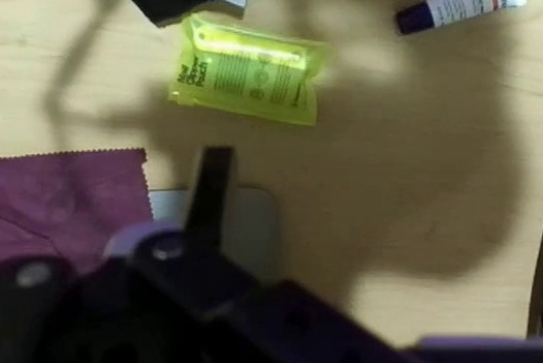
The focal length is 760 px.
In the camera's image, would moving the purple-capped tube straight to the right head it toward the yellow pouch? No.
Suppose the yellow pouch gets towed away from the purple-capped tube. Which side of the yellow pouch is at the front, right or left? Left.
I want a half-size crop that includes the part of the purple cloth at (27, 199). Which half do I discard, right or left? Right.
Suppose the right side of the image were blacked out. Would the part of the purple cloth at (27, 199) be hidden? No.
